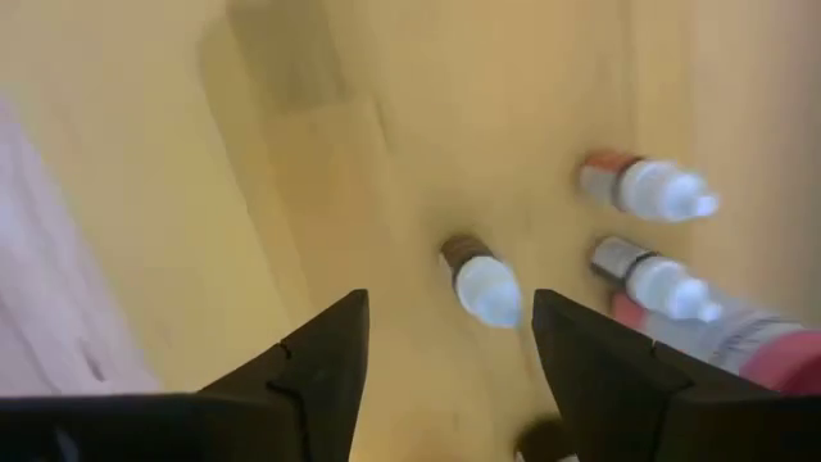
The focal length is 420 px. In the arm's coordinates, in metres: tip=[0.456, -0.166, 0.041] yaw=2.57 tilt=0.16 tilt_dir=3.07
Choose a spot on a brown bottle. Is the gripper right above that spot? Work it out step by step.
Brown bottle: pixel (479, 279)
Where the gripper would land: (422, 247)
Gap right in the picture ~ 0.011 m
Gap up in the picture ~ 0.001 m
Picture right, in the arm's axes = (cos(yaw), sin(yaw)) = (cos(2.57), sin(2.57)) = (-0.841, 0.541)
Picture up, in the arm's axes = (-sin(yaw), cos(yaw)) = (-0.541, -0.841)
Move = gap right * picture right + gap up * picture up = 0.011 * (-0.841, 0.541) + 0.001 * (-0.541, -0.841) = (-0.010, 0.005) m
New position = tip + move = (0.456, -0.166) + (-0.010, 0.005) = (0.446, -0.161) m
Length of the move = sqrt((-0.010)**2 + 0.005**2) = 0.011 m
Lined up (within 0.02 m)? 0.011 < 0.02, so yes
